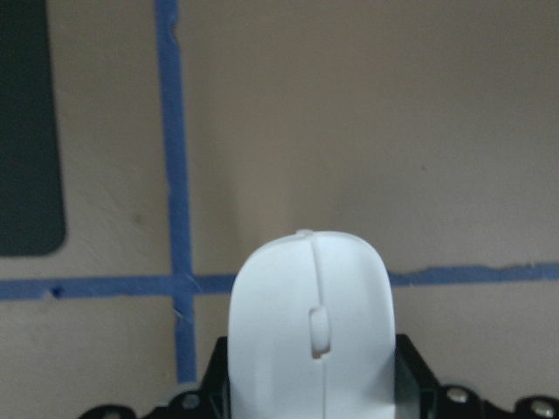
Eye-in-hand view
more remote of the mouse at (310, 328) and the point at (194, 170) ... The point at (194, 170)
